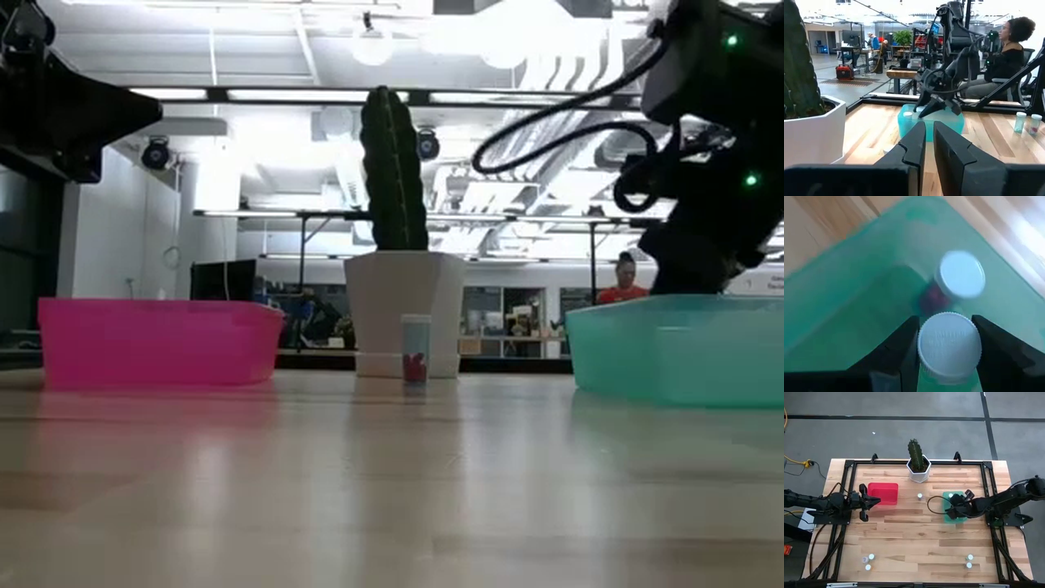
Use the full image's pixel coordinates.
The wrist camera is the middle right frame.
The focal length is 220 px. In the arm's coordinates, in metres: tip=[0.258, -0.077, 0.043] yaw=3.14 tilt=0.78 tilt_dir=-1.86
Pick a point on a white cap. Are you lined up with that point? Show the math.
White cap: at (950, 335)
Going straight down, the gripper lands at: (949, 325)
Error right in the picture ≈ -0.006 m
Error up in the picture ≈ -0.008 m
Picture right, in the arm's axes = (cos(yaw), sin(yaw)) = (cos(3.14), sin(3.14)) = (-1.000, 0.002)
Picture up, in the arm's axes = (-sin(yaw), cos(yaw)) = (-0.002, -1.000)
Move = error right × picture right + error up × picture up = -0.006 × (-1.000, 0.002) + (-0.008) × (-0.002, -1.000) = (0.006, 0.008) m
Goal = tip + move = (0.258, -0.077) + (0.006, 0.008) = (0.264, -0.069) m
Length of the move = √(0.006² + 0.008²) = 0.010 m
Lined up (within 0.02 m)? 0.010 < 0.02, so yes
